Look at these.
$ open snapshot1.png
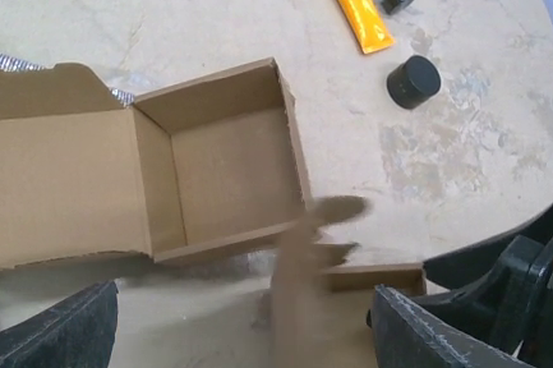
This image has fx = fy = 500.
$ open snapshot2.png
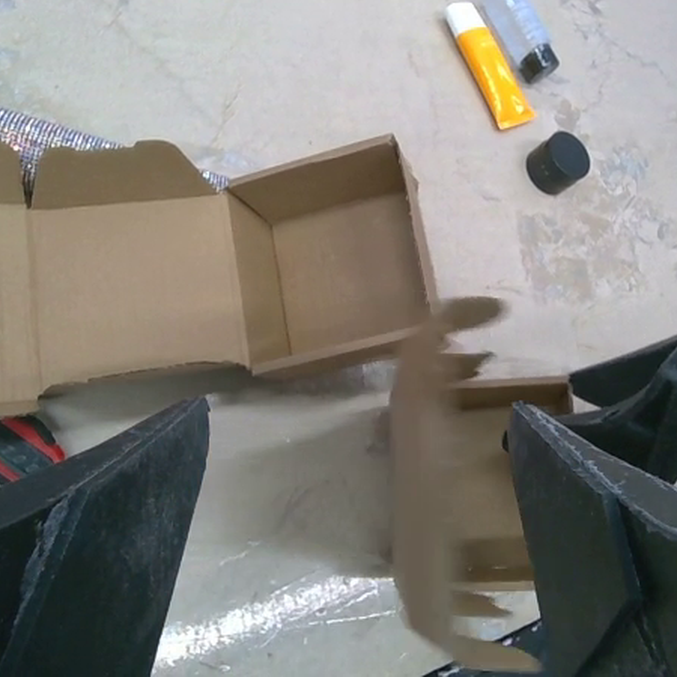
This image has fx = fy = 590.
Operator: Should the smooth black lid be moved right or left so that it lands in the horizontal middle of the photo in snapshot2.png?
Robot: left
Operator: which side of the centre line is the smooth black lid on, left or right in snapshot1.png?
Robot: right
